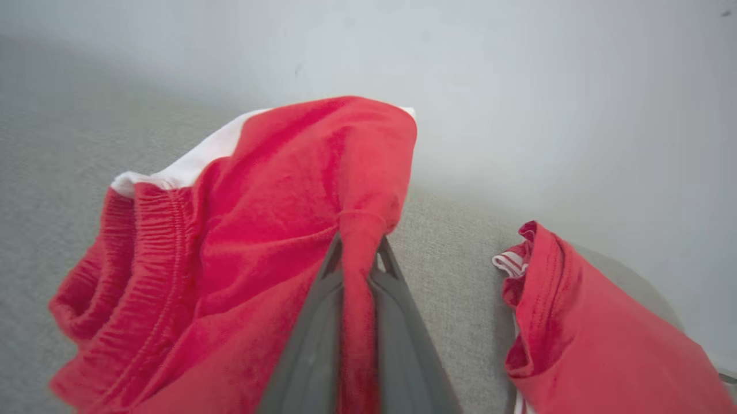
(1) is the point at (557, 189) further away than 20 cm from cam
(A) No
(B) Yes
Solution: B
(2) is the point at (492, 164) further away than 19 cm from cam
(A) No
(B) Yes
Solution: B
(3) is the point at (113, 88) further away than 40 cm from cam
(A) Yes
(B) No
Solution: B
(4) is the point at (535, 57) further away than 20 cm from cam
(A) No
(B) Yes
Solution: B
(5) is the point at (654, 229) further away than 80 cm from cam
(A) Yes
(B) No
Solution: B
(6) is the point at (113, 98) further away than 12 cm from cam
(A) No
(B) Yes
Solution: B
